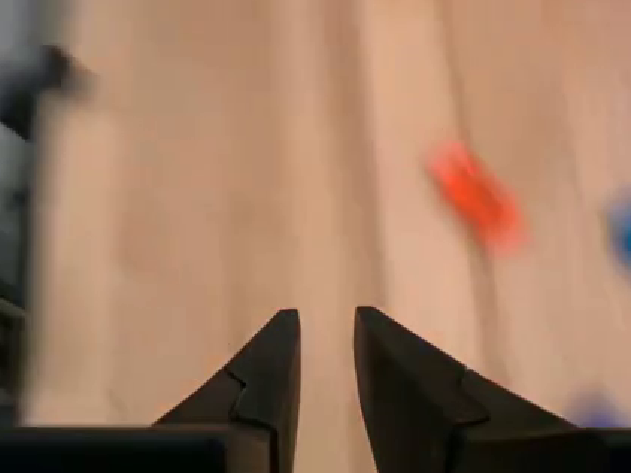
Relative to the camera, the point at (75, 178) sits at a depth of 10.4in.
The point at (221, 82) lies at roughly 10.8in from the camera.
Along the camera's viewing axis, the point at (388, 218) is 9.6in out.
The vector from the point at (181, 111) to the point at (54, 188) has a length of 3.3in.
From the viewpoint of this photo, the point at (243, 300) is 9.3in away.
